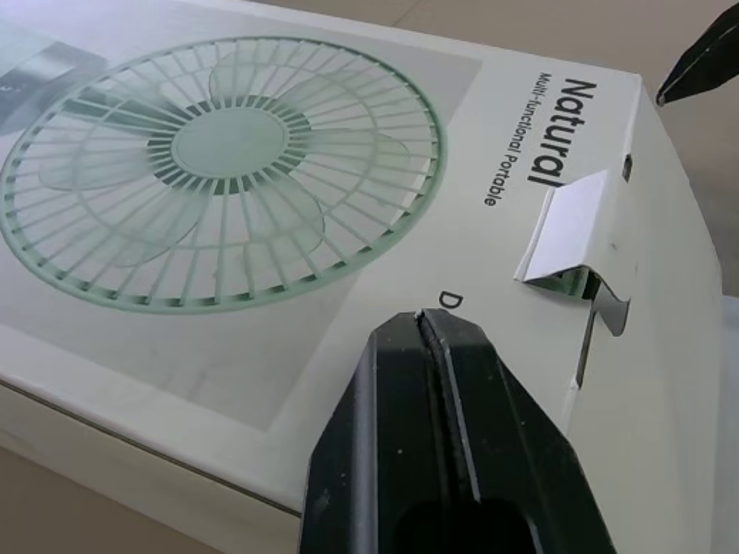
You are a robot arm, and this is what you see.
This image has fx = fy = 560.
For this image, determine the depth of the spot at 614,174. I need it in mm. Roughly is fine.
125 millimetres.
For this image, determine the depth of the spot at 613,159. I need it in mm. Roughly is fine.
137 millimetres.
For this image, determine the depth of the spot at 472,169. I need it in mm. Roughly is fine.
135 millimetres.
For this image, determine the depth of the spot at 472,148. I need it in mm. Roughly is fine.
141 millimetres.
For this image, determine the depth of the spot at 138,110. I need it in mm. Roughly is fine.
153 millimetres.
